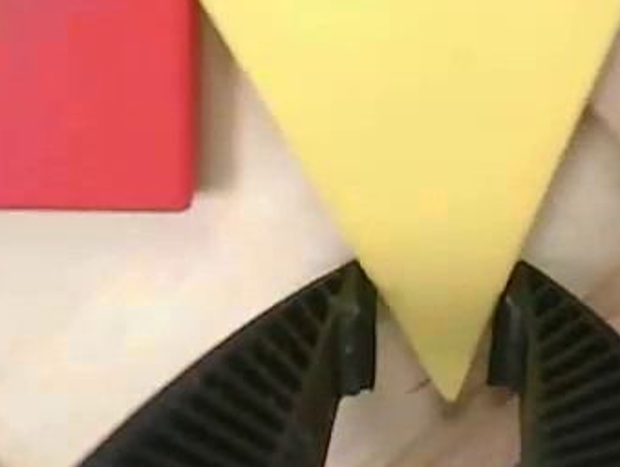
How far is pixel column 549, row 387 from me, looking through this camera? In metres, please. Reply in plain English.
About 0.100 metres.
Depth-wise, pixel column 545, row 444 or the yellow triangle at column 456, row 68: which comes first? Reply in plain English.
Pixel column 545, row 444 is in front.
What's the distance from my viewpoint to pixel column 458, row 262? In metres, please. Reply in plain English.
Looks like 0.126 metres.
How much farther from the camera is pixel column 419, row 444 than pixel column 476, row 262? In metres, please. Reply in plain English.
Pixel column 419, row 444 is farther by 0.020 metres.
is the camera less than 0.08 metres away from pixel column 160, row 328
No.
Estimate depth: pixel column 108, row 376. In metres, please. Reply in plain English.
0.141 metres.
